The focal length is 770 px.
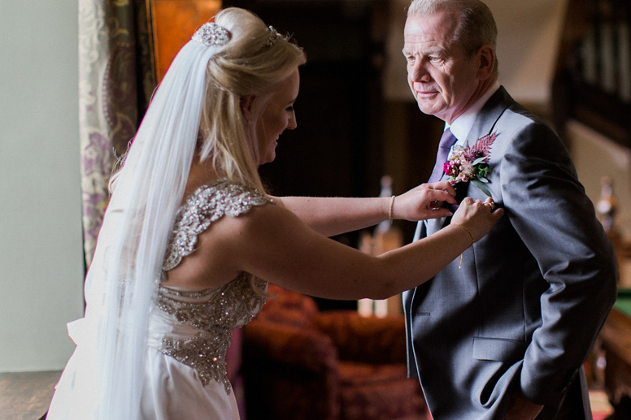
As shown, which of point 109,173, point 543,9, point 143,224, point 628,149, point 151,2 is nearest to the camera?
point 143,224

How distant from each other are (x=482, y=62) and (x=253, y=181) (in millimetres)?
663

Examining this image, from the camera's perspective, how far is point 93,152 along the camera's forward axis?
7.37ft

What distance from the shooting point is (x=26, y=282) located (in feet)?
8.38

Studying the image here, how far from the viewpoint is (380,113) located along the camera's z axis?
8.80 meters

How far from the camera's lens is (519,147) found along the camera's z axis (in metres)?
1.60

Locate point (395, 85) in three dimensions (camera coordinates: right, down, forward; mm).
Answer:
(955, -1483, 9104)

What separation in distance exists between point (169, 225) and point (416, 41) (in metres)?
0.73

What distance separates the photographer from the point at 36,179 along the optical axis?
2.54 metres

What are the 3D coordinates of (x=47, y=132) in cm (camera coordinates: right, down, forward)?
(-88, -25, 252)

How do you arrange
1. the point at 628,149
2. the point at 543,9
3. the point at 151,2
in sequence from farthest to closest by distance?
the point at 628,149
the point at 543,9
the point at 151,2

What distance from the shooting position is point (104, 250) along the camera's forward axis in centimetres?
161

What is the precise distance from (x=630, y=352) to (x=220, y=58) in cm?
224

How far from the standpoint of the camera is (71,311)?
257 centimetres

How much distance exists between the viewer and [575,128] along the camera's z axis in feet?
33.3

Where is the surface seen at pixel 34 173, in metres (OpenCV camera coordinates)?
(-0.93, -0.12, 2.53)

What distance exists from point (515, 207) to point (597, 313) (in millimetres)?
276

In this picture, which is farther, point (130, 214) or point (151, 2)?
point (151, 2)

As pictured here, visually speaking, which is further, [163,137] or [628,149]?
[628,149]

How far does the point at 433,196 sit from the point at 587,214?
346 millimetres

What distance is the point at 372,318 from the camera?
16.5 ft

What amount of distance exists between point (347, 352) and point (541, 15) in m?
4.36

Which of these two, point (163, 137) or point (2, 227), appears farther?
point (2, 227)
